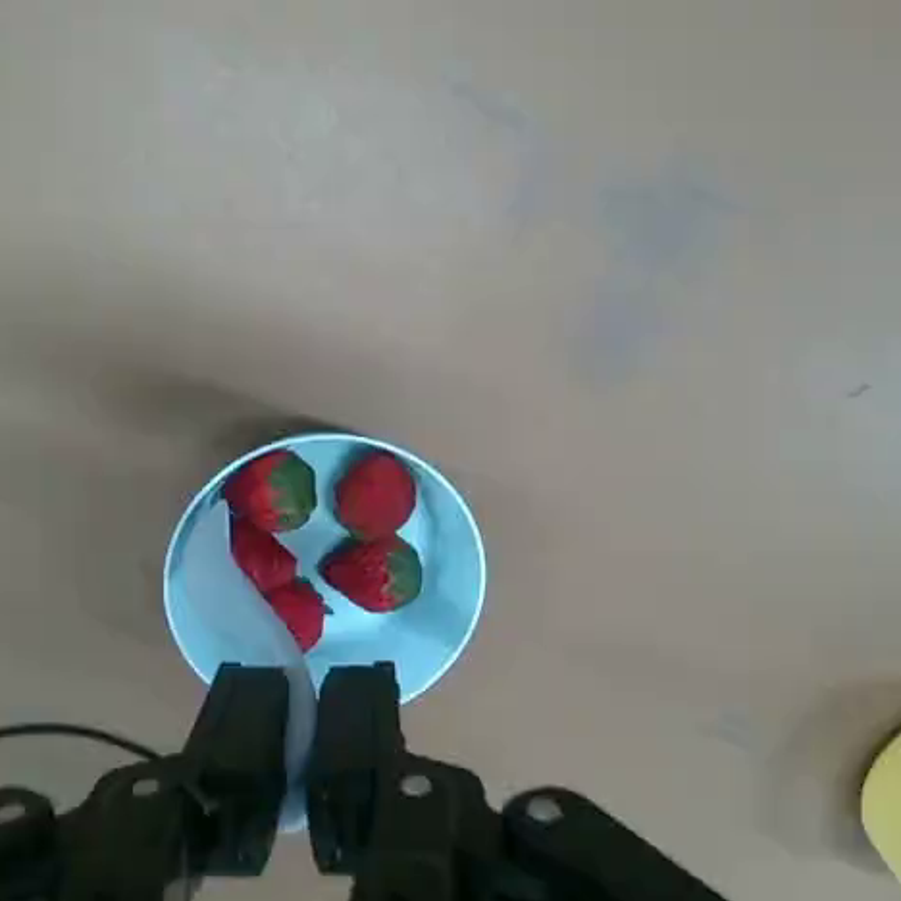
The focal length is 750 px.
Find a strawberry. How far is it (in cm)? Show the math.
Location: (374, 495)
Edge pixels: (348, 530), (402, 462)
Apparent span = √((402 − 348)² + (530 − 462)²) = 87 px
Real span ≈ 3.4 cm
Depth = focal length × real span ÷ apparent span = 750 × 3.4 ÷ 87 = 29.3 cm
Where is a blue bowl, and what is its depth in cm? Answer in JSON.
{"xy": [451, 580], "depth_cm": 29.9}
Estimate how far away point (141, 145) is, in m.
0.27
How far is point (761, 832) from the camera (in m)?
0.41
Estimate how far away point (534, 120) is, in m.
0.28
